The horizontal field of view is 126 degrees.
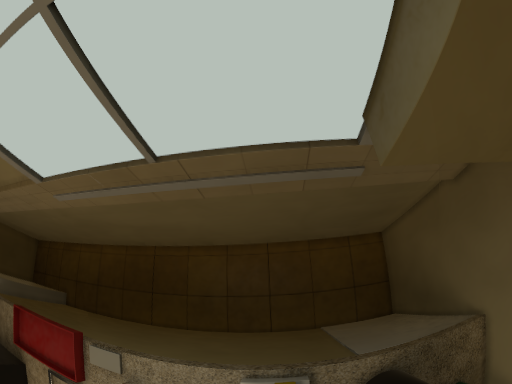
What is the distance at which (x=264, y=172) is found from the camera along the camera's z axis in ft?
2.298

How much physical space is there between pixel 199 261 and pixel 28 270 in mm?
2189

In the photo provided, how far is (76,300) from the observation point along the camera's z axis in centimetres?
155.5

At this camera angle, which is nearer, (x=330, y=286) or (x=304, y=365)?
(x=304, y=365)

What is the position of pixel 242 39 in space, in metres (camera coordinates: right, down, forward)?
(-0.023, -0.260, 0.340)

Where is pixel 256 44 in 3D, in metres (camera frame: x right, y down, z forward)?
(0.001, -0.256, 0.350)

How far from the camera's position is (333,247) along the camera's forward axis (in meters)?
1.589

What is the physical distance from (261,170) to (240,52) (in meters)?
0.377

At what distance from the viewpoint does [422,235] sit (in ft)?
3.385

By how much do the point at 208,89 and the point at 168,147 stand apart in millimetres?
237

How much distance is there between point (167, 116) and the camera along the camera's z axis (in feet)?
1.635

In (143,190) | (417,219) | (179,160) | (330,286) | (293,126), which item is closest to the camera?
(293,126)

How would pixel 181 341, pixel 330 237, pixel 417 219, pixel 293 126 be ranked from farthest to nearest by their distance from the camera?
1. pixel 330 237
2. pixel 417 219
3. pixel 181 341
4. pixel 293 126

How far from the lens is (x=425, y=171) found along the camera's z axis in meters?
0.709

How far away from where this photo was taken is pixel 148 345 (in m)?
0.805

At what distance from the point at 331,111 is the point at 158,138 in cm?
44.0

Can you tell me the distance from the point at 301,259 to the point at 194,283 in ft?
2.608

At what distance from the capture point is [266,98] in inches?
18.46

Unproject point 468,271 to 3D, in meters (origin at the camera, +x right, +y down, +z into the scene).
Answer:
(0.883, 0.330, 0.642)

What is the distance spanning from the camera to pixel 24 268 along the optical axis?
157.8cm

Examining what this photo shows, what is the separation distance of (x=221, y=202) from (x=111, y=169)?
476 mm

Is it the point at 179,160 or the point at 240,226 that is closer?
the point at 179,160

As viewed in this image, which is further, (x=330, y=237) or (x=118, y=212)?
(x=330, y=237)
